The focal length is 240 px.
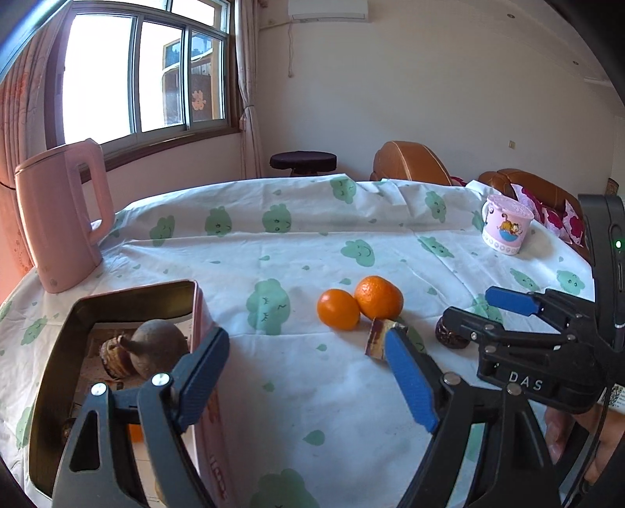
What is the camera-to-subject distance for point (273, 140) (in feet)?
7.339

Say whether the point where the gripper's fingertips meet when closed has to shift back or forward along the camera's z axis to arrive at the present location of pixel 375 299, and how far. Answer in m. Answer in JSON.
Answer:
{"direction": "forward", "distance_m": 0.061}

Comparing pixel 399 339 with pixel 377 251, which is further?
pixel 377 251

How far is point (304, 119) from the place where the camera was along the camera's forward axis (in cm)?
208.8

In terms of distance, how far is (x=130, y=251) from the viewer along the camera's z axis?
301 mm

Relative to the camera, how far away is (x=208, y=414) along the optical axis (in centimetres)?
11.3

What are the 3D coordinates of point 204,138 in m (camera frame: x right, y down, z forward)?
(-0.772, -0.982, 1.506)

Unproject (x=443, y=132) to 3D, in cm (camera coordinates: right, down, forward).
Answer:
(140.4, -137.5, 185.5)

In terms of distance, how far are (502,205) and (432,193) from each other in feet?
0.464

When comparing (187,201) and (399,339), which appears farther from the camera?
(187,201)

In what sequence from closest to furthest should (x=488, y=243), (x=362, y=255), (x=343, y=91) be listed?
(x=362, y=255)
(x=488, y=243)
(x=343, y=91)

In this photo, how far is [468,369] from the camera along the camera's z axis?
0.516 ft

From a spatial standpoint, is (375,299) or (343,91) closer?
(375,299)

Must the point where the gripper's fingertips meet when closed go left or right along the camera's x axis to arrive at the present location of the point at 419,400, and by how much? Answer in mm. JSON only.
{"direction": "right", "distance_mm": 42}

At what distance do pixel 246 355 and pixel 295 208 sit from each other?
0.244 meters

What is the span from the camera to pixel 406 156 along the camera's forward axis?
118.4 centimetres

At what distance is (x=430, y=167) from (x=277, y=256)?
1227 mm

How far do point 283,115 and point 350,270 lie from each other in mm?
2402

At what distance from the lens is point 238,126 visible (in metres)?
1.926

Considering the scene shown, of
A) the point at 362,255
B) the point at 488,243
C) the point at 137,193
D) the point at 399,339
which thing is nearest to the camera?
the point at 399,339

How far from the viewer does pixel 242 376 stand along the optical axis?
163mm

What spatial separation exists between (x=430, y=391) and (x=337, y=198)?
1.125 feet

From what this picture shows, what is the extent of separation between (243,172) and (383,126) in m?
1.481

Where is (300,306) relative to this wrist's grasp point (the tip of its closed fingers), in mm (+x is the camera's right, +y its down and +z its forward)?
(-5, 2, 95)

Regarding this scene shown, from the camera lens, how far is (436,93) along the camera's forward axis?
5.367ft

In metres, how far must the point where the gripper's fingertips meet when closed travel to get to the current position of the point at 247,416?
0.078

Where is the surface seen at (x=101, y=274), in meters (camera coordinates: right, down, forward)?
(-0.310, 0.011, 0.265)
